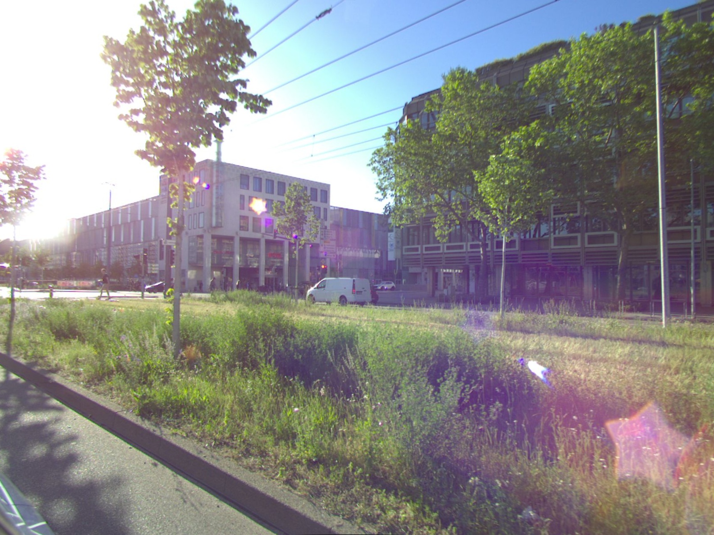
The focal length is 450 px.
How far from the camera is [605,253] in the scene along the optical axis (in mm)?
34913

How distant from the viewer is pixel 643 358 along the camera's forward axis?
7.06 m

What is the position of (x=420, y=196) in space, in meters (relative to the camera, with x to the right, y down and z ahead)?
(4.78, -5.25, 33.68)

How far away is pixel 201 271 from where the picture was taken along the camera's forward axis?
253 feet

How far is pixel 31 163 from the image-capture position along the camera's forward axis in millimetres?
13234

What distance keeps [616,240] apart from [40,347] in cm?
3585

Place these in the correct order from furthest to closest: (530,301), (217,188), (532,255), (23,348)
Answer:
1. (217,188)
2. (530,301)
3. (532,255)
4. (23,348)

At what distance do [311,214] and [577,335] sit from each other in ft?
45.6

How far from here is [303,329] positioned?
7033 mm

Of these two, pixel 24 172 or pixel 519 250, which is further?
pixel 519 250

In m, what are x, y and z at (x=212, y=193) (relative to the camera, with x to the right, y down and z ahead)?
(-23.65, -11.69, 72.46)

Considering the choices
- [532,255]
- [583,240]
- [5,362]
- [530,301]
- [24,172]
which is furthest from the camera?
[530,301]

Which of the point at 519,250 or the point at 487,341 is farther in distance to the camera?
the point at 519,250

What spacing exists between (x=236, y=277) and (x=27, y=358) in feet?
228

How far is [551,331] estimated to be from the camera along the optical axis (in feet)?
38.7

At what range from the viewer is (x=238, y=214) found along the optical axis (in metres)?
75.8

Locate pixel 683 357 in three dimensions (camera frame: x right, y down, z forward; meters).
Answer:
(5.41, 1.45, 7.43)

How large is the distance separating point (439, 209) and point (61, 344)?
1302 inches

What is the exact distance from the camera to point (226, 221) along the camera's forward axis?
74.2 metres

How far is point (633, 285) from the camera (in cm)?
3637

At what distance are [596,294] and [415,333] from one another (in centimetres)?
3345

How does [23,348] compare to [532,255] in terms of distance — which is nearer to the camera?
[23,348]

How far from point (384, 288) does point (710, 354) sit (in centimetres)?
6909
